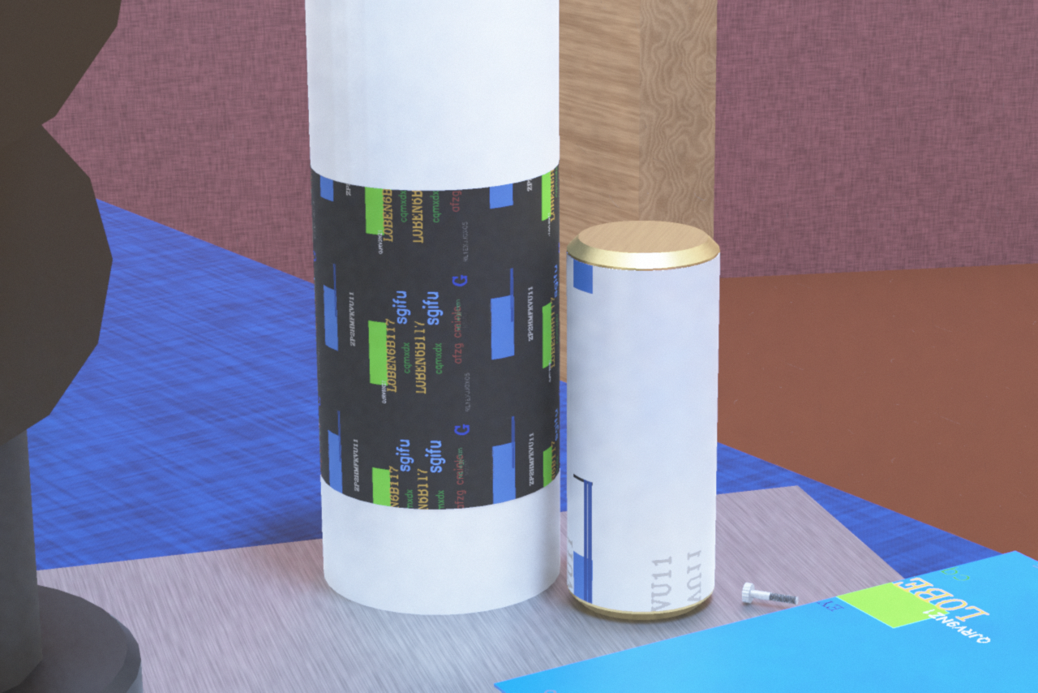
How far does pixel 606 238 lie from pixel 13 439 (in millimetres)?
229

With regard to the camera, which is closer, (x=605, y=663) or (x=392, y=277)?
(x=605, y=663)

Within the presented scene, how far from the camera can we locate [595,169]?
7.772ft

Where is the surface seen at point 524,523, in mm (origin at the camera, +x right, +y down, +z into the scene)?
(2, 63, 901)

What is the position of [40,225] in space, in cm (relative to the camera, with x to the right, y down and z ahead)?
(-13.2, -3.3, 69.9)

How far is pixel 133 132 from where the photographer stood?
3.409m

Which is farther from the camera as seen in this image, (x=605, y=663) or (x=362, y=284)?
(x=362, y=284)

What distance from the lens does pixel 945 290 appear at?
3518 mm

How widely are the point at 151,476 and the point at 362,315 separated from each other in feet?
0.681

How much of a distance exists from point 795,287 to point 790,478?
252.2 cm

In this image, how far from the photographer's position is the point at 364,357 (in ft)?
2.879

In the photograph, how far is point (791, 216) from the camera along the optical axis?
3578 mm

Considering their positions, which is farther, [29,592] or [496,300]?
[496,300]

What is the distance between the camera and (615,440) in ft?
2.855

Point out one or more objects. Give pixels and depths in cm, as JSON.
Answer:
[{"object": "can", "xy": [641, 418], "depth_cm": 86.6}]

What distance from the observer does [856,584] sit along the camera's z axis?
922 millimetres

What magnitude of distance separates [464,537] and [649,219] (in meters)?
1.467

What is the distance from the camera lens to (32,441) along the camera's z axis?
1.088 metres
